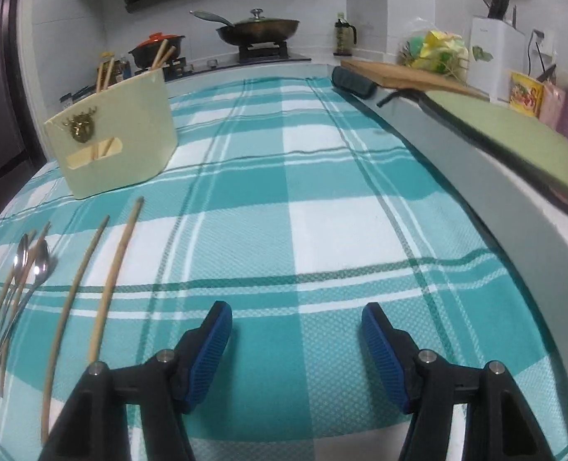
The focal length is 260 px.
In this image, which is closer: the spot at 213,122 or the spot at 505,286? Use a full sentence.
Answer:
Between the spot at 213,122 and the spot at 505,286, the lens is nearest to the spot at 505,286.
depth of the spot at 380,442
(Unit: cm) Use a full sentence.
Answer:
In this image, the depth of the spot at 380,442 is roughly 7.8cm.
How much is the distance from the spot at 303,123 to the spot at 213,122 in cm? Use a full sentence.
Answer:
As the crow flies, the spot at 303,123 to the spot at 213,122 is 16.2cm.
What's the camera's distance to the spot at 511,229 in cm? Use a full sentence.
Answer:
In this image, the depth of the spot at 511,229 is roughly 12.6cm.
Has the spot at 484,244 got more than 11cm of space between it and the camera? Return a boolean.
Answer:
True
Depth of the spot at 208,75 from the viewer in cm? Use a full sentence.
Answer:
The spot at 208,75 is at a depth of 62.3cm.
